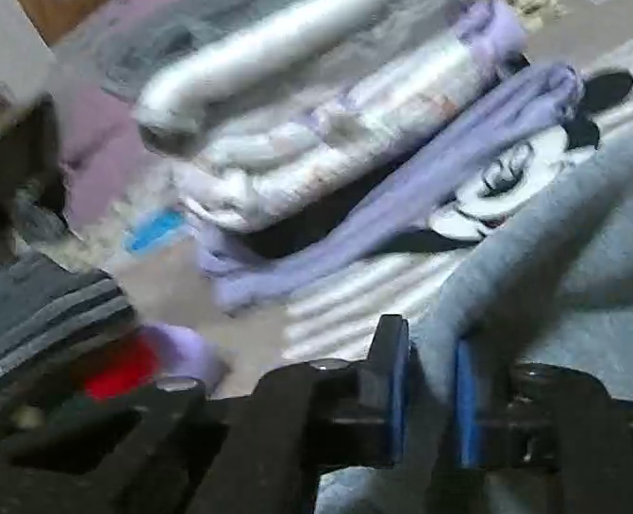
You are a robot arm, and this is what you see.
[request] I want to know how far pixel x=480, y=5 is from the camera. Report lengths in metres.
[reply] 0.433 metres
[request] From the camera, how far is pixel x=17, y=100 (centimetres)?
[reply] 175.2 centimetres
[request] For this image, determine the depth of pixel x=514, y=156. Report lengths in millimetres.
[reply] 407 millimetres
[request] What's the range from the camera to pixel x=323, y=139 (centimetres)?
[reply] 42.6 centimetres
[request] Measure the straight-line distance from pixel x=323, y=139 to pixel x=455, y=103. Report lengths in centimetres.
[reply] 8.7 centimetres
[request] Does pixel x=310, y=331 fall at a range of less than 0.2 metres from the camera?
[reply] nope
